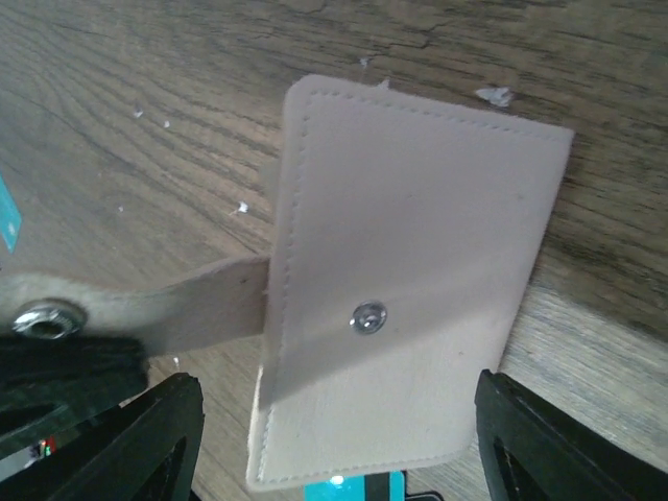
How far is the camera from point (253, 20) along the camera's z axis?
16.8 cm

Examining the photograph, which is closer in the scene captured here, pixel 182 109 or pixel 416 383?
pixel 416 383

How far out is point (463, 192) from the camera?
0.096 meters

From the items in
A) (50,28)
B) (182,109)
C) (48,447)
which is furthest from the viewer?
(48,447)

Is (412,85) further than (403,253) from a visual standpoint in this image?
Yes

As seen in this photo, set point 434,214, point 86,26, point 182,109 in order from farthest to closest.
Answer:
point 86,26
point 182,109
point 434,214

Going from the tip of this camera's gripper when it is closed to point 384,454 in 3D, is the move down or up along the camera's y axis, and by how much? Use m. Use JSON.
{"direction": "down", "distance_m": 0.025}

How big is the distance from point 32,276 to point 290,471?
3.20 inches

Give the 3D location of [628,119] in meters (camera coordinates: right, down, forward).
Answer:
(0.076, -0.034, 0.103)

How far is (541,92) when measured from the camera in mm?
113

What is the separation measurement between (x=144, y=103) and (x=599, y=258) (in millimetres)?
224

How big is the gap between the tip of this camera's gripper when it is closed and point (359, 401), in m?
0.016

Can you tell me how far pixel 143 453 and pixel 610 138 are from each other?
0.129m

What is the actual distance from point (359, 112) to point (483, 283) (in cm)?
5.6

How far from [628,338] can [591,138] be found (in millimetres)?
56

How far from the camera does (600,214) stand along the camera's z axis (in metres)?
0.110

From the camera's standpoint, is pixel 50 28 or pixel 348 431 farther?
pixel 50 28

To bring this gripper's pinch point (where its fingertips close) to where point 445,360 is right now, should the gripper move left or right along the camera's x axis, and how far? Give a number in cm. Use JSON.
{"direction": "right", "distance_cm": 3.0}

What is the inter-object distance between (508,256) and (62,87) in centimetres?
30.5

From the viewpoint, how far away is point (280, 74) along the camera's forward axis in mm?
165

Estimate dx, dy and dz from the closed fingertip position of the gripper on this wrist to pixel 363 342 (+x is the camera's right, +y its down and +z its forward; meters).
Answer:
(0.006, -0.011, 0.006)

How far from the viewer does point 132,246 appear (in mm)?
254

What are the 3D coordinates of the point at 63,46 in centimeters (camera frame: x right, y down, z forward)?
(-17.6, -13.3, 26.3)

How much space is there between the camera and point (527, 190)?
10.2 centimetres

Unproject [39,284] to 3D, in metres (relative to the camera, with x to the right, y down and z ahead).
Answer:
(-0.046, 0.005, 0.063)

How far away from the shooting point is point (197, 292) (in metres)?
0.082

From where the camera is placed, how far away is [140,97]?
22.3 centimetres
